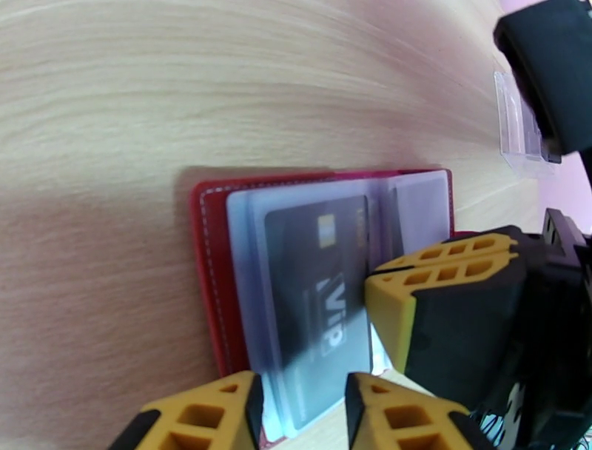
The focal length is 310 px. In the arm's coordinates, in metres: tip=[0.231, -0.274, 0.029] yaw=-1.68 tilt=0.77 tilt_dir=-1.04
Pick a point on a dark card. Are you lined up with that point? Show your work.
Dark card: pixel (319, 297)
Spot straight below the gripper: (284, 371)
Error right in the picture ≈ 0.014 m
Error up in the picture ≈ 0.025 m
Picture right, in the arm's axes = (cos(yaw), sin(yaw)) = (cos(-1.68), sin(-1.68)) = (-0.109, -0.994)
Picture up, in the arm's axes = (-sin(yaw), cos(yaw)) = (0.994, -0.109)
Move = error right · picture right + error up · picture up = 0.014 · (-0.109, -0.994) + 0.025 · (0.994, -0.109) = (0.023, -0.017) m
New position = tip + move = (0.231, -0.274) + (0.023, -0.017) = (0.254, -0.291) m
Length of the move = √(0.023² + (-0.017)²) = 0.029 m
Lined up (within 0.02 m)? 0.029 ≥ 0.02, so no
